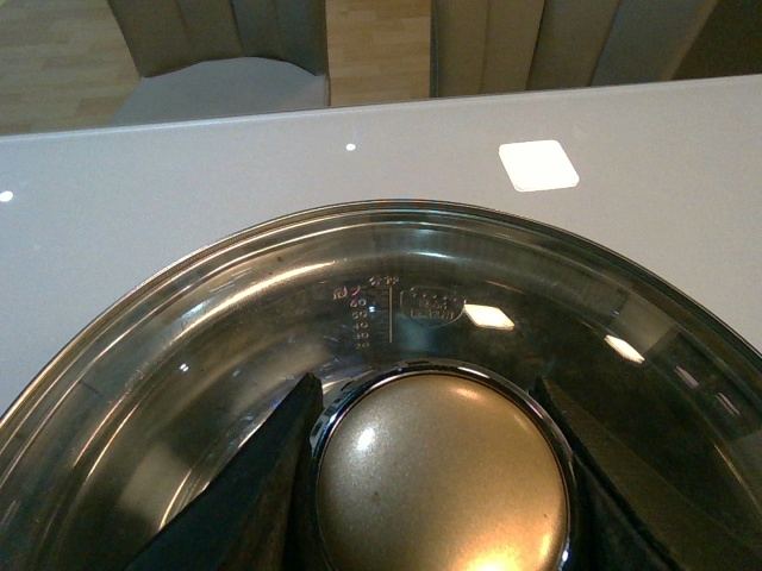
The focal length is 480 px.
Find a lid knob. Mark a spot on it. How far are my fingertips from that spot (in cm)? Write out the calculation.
Where the fingertips would meet: pixel (421, 393), depth ≈ 10.2 cm
Lid knob: pixel (441, 477), depth ≈ 7.6 cm
Forward = object depth - fingertip depth = 7.6 - 10.2 = -2.6 cm
Right of the fingertips ≈ 0.1 cm
Down from the fingertips ≈ 0.8 cm
Total distance = sqrt(forward^2 + right^2 + down^2) = sqrt((-2.6)^2 + 0.1^2 + 0.8^2) = 2.7 cm
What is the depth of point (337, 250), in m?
0.19
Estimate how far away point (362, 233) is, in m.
0.19
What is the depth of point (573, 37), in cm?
86.0
